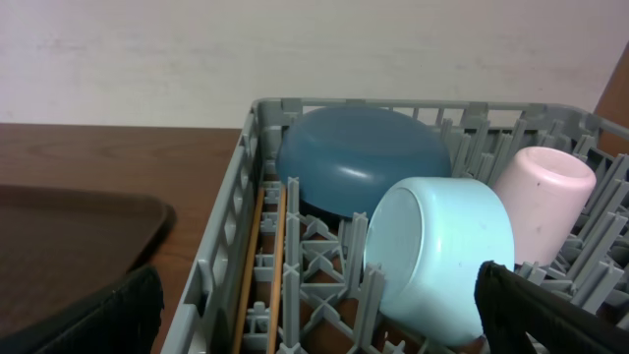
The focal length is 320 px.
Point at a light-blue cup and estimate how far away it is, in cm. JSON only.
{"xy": [439, 226], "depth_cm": 18.7}
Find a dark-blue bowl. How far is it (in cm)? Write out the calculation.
Pixel: (355, 147)
Edges: (276, 161), (449, 161)
Apparent size = 449 − 276 = 173 px
True size ≈ 18.0 cm
Distance = focal length × true size / apparent size = 320 × 18.0 / 173 = 33.3 cm
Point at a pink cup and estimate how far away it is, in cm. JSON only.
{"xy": [544, 183], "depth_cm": 24.1}
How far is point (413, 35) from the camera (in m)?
0.520
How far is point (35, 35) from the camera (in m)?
0.531
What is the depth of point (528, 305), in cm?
7.0
